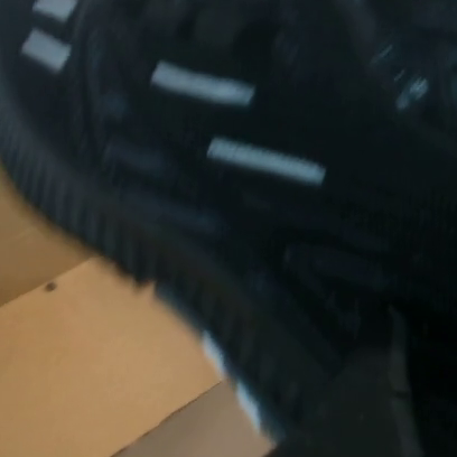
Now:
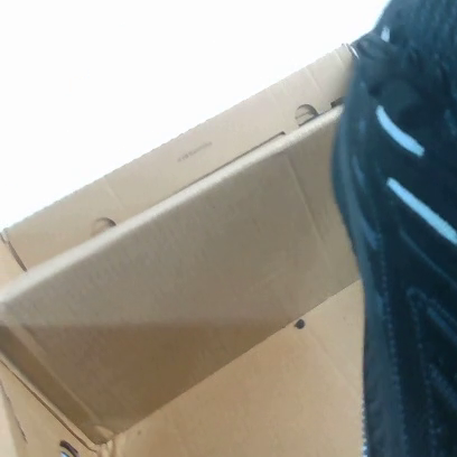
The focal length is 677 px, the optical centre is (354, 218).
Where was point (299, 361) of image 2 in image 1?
[50, 317]
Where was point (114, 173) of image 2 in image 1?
out of view
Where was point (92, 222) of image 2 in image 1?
out of view
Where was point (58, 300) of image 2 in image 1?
out of view
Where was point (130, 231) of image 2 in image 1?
out of view
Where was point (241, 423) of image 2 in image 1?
out of view
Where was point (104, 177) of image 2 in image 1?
out of view
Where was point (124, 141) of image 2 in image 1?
out of view
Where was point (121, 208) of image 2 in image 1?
out of view
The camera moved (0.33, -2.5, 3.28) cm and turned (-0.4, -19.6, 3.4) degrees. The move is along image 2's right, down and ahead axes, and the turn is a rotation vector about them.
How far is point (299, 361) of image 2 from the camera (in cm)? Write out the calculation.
In image 1: (50, 317)
Lens distortion: small
With the camera's turn undone = (50, 317) rotated by (0.4, 19.6, -3.4) degrees = (305, 314)
Shift in y = 314 - 361 = -47 px
Pixels from centre = 314 - 218 = 96 px
Depth = (focal length * move down - pixels from centre * move ahead) / shift = (677 * (-2.5) - 96 * 3.28) / (-47) = (-1692.5 - 314.88) / (-47) = -2007.38 / (-47) = 42.7 cm
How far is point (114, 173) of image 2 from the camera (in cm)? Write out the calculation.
In image 1: out of view, so can't triangulate
Estimated depth ≈ 53.7 cm
